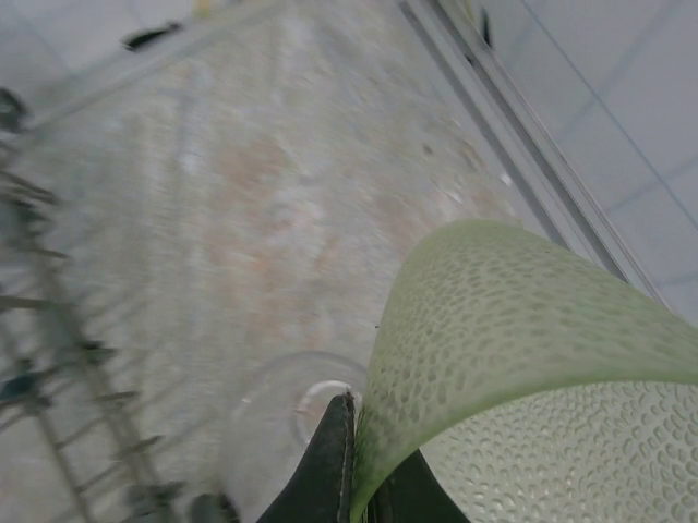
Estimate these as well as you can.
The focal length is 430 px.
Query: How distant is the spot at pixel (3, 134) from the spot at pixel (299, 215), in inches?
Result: 9.6 inches
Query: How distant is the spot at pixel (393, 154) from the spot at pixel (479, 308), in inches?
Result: 9.9 inches
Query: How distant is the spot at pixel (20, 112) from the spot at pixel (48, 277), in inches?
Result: 5.0 inches
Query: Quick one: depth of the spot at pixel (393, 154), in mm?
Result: 311 millimetres
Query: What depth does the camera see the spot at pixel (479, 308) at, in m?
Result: 0.075 metres
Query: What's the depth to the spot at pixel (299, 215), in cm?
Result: 30.6 centimetres
